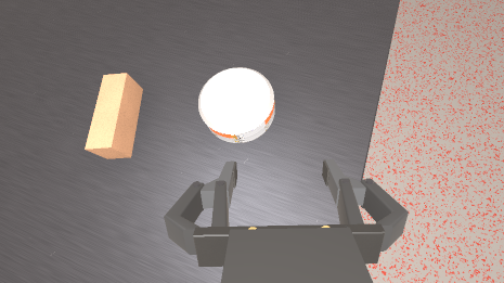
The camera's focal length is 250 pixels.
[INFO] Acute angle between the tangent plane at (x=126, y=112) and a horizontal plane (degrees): 90 degrees
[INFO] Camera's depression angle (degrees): 68 degrees
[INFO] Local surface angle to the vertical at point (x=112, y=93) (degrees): 90 degrees
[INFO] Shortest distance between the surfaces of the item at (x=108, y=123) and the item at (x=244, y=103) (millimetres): 87 mm
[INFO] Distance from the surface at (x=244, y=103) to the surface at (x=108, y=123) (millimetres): 148 mm
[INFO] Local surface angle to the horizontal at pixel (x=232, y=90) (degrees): 0 degrees
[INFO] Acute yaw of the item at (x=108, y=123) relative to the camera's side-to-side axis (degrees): 89 degrees
